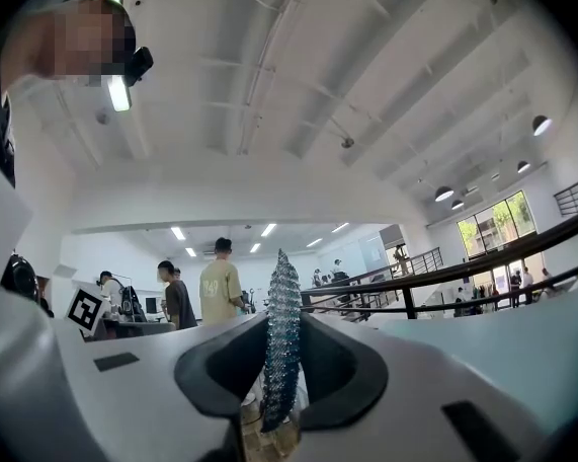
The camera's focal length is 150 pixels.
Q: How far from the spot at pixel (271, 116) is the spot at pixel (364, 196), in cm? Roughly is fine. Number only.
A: 299
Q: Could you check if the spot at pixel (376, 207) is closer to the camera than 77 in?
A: No.
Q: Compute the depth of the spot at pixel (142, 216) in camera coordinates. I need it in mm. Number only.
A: 1596
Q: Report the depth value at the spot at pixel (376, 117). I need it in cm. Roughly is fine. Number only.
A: 260
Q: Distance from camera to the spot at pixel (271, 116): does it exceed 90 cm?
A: Yes.
